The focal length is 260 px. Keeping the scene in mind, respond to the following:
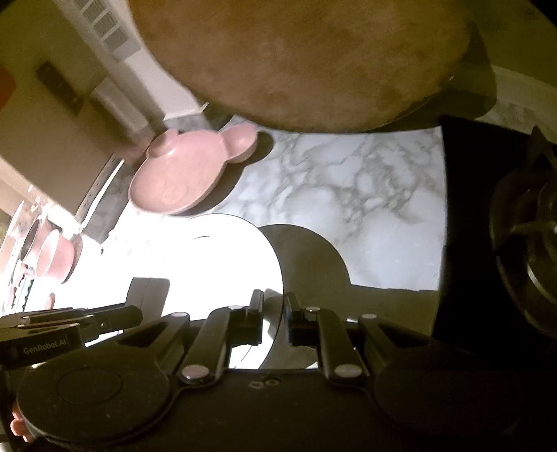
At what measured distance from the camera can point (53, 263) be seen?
36.2 cm

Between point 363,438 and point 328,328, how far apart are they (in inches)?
1.88

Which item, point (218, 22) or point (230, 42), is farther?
point (230, 42)

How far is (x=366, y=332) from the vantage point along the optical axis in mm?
78

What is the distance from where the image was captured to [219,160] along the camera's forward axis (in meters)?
0.370

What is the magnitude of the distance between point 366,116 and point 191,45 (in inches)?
9.09

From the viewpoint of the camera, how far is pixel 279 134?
0.362 meters

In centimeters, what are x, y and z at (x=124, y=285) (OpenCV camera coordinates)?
(-21.5, 7.2, 32.9)

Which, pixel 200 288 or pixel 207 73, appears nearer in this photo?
pixel 200 288

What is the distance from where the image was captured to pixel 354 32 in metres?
0.178

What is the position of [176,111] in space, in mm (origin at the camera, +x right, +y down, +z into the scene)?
(-172, -223, 401)

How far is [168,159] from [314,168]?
0.266 meters

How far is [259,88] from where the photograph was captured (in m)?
0.287

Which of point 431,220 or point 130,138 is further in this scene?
point 130,138

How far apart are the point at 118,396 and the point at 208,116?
0.425 meters

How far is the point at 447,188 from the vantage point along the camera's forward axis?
233 millimetres

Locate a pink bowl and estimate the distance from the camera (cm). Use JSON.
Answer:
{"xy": [55, 257], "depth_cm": 36.6}

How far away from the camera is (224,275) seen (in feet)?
0.586
